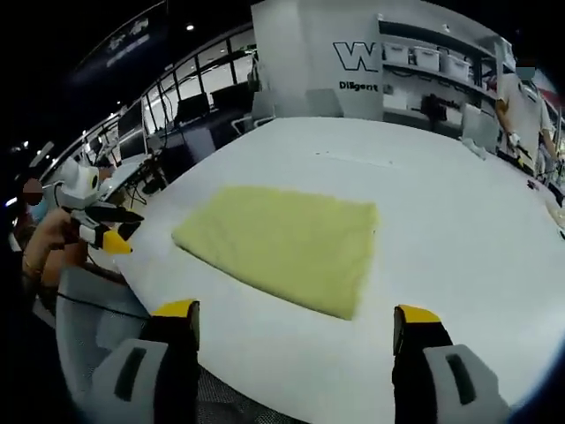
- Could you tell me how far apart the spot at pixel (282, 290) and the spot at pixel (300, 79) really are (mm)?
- 2646 millimetres
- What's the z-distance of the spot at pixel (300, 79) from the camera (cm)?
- 197.2 centimetres
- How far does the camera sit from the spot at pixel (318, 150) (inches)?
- 22.8 inches
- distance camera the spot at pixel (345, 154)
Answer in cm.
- 53.9 centimetres
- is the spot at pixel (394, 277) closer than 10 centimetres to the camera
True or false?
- false
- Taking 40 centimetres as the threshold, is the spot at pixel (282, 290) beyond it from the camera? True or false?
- false
